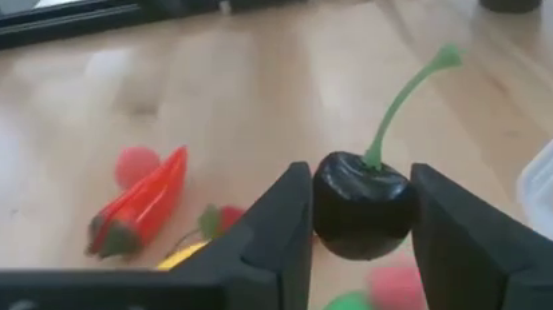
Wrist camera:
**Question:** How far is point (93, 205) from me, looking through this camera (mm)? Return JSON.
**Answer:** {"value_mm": 326}

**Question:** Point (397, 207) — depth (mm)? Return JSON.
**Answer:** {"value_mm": 94}

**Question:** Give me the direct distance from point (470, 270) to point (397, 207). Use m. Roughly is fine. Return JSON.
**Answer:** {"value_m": 0.03}

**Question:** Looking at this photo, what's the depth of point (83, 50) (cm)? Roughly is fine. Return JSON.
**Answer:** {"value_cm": 53}

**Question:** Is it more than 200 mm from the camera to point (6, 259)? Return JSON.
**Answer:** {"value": true}

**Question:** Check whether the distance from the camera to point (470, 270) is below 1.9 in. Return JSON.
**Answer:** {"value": false}

